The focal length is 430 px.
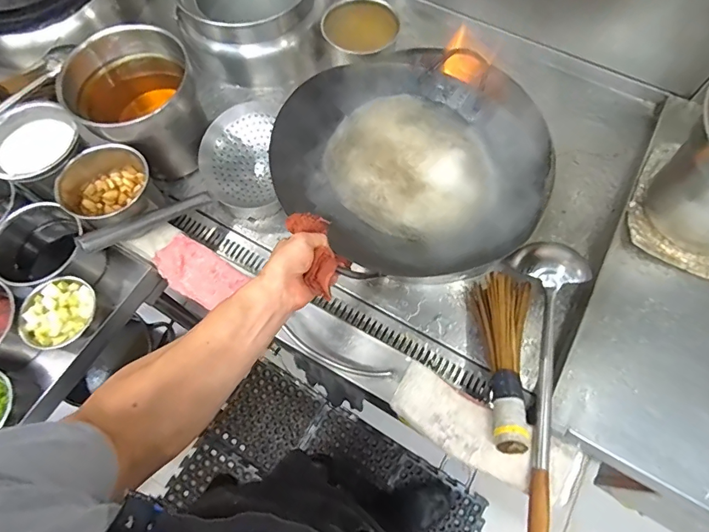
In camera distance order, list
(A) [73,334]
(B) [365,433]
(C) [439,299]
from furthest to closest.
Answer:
1. (B) [365,433]
2. (C) [439,299]
3. (A) [73,334]

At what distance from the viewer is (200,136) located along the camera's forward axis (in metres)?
0.93

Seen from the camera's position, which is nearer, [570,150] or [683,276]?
[683,276]

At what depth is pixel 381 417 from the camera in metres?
1.42

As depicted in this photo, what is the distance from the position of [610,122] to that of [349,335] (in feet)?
2.59

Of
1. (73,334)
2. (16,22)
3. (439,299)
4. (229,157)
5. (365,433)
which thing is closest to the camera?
(73,334)

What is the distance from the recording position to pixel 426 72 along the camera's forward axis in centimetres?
81.2

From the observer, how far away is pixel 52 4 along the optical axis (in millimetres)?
1052

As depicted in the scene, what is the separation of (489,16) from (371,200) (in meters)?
0.74

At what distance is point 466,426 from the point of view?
0.66m

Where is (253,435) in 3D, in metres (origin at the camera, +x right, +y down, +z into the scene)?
(-0.332, 0.557, 1.410)

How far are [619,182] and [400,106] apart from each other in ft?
1.69

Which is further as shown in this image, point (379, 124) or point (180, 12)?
point (180, 12)

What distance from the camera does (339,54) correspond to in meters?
0.99

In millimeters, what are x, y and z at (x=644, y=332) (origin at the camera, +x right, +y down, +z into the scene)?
(500, 114, 734)

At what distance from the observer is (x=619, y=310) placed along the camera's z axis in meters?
0.75

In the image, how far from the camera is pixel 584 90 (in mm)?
999

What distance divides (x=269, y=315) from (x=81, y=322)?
17.05 inches

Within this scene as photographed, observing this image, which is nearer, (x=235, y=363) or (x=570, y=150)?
(x=235, y=363)

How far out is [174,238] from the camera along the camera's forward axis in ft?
2.67

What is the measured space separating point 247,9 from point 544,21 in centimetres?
75.3

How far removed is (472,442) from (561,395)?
183mm

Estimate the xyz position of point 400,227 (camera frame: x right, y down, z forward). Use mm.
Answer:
(77, -64, 712)
